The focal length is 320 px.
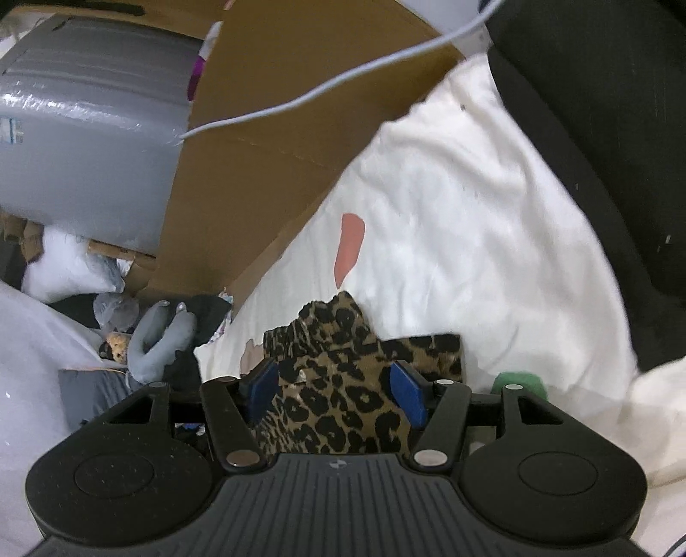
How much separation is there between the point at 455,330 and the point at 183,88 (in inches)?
23.70

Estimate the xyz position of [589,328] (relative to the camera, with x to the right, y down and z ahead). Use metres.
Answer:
(0.112, 0.017, 0.114)

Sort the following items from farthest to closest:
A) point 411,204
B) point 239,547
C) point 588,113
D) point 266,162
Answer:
1. point 266,162
2. point 411,204
3. point 588,113
4. point 239,547

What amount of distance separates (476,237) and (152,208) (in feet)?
2.10

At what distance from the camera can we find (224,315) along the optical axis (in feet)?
2.50

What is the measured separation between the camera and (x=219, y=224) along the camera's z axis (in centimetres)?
56.6

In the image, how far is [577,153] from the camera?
0.12m

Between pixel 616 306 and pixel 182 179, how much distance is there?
53.5 centimetres

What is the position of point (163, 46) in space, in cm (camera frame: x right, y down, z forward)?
(-38.0, -51.8, 44.2)

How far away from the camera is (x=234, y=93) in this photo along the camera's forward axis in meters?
0.27

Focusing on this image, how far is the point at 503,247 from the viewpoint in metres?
0.17

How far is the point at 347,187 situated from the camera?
34.5cm

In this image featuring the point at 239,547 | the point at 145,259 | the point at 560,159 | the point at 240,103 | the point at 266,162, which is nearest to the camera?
the point at 239,547

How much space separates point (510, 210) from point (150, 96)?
1.913 feet

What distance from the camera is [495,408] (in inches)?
3.34

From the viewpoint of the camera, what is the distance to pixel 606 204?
4.16 inches

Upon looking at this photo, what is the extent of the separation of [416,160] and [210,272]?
67.5 centimetres

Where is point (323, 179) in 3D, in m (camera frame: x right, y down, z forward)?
(-0.028, -0.158, 0.435)

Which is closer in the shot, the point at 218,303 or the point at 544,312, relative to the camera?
the point at 544,312

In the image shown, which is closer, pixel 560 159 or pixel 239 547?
pixel 239 547

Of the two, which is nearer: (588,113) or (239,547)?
(239,547)

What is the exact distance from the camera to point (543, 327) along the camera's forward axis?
13.9 cm

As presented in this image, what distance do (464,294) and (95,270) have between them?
0.90m
